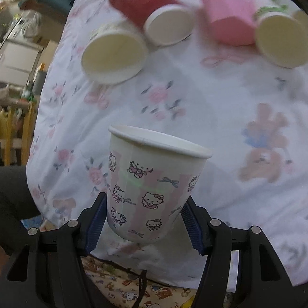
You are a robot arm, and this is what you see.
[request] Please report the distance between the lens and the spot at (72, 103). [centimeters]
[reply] 19.7 centimeters
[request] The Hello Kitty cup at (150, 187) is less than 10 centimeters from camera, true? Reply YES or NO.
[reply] YES
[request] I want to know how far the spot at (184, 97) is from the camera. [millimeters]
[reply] 140 millimeters
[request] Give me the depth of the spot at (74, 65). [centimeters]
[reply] 20.2 centimeters
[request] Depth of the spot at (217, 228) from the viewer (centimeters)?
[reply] 7.1 centimeters
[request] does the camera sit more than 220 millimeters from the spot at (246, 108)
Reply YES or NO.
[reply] NO
